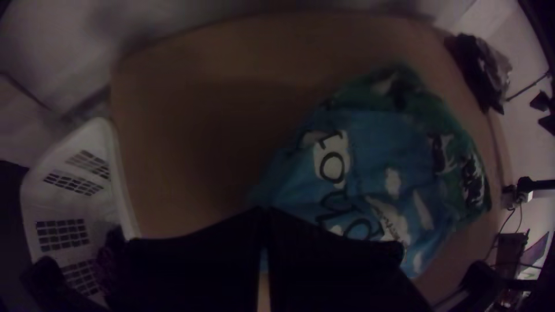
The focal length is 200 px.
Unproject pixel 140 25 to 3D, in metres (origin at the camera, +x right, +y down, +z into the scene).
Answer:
(-0.289, -0.316, 0.319)

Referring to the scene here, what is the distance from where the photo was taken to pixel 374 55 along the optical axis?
307mm

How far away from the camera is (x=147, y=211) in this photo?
0.728 feet

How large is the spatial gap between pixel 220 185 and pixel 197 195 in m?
0.032

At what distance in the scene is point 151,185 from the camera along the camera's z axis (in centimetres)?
23.0

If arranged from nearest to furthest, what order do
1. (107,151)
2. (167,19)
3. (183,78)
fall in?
(107,151)
(183,78)
(167,19)

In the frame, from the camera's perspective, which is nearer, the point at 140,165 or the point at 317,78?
the point at 140,165

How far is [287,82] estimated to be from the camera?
276mm

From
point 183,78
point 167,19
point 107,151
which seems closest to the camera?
point 107,151

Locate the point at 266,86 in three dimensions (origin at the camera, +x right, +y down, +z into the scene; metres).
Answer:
(0.004, -0.104, 0.272)

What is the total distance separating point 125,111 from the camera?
251 mm

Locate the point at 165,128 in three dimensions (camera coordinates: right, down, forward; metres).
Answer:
(-0.135, -0.043, 0.249)

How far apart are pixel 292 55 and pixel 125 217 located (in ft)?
1.126

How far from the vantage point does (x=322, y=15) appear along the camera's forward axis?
1.061 feet

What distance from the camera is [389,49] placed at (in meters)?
0.318

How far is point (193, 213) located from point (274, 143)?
135mm

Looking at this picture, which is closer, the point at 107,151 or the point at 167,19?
the point at 107,151

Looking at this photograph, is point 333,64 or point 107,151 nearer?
point 107,151

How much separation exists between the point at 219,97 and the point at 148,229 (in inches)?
8.02

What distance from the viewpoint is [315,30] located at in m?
0.309

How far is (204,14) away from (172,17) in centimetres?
7.7

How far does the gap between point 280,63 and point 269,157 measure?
0.152 meters

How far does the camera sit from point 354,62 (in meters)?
0.296
